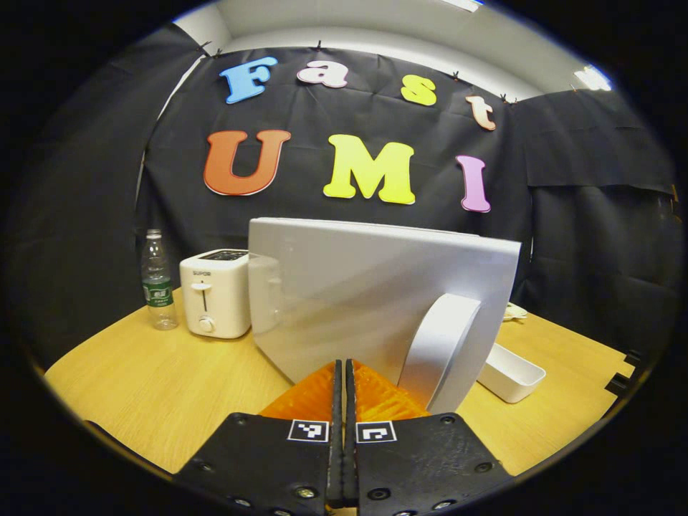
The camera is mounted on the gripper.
How far away from the viewer does the spot at pixel [522, 286] sit?
A: 86.4 centimeters B: 45.1 centimeters
A

How far away from the viewer does the spot at pixel [530, 337] sit?
A: 292.5 centimeters B: 147.9 centimeters C: 37.8 centimeters D: 74.7 centimeters
C

How far away from the viewer does the spot at pixel [244, 131] sit?
A: 114.9 centimeters B: 65.0 centimeters
B

How far away from the viewer does the spot at pixel [207, 392] sit?
A: 38.8 centimeters B: 10.4 centimeters C: 20.1 centimeters D: 74.7 centimeters
C

How far away from the viewer does the spot at pixel [514, 312] sit?
A: 50.8 centimeters B: 90.2 centimeters
A

How far away from the viewer does the spot at pixel [236, 226] sit?
A: 68.7 centimeters B: 288.1 centimeters C: 33.5 centimeters D: 140.7 centimeters
A

Tell me how far it is between the spot at pixel [241, 225] and the spot at pixel [522, 286].
A: 200.0 centimeters B: 125.2 centimeters C: 319.3 centimeters D: 509.9 centimeters
B

So how far is the spot at pixel [244, 131] from the spot at pixel [514, 312]?
A: 679.9 centimeters B: 371.0 centimeters C: 202.5 centimeters D: 110.5 centimeters
D

